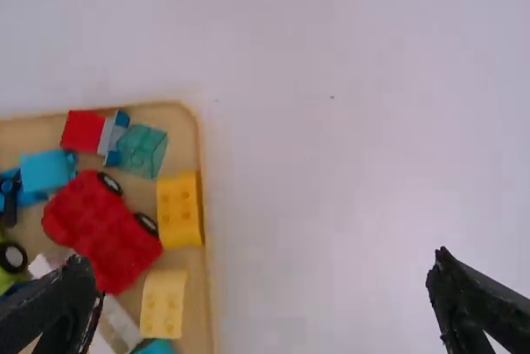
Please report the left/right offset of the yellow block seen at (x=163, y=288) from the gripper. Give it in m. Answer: 0.073 metres left.
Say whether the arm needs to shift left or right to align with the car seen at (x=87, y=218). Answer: Left.
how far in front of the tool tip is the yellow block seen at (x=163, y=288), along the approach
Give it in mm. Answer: About 121 millimetres.
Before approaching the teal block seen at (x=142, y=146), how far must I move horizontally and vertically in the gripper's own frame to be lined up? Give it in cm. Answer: 10.1 centimetres left, then 5.4 centimetres down.
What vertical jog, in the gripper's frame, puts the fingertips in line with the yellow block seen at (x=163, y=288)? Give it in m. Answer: 0.139 metres down.
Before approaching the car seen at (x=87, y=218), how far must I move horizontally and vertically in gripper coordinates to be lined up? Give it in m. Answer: 0.136 metres left, then 0.094 metres down.
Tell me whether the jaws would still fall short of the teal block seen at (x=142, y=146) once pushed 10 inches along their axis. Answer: No.
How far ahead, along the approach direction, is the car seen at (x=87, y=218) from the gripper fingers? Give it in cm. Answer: About 14.9 centimetres.
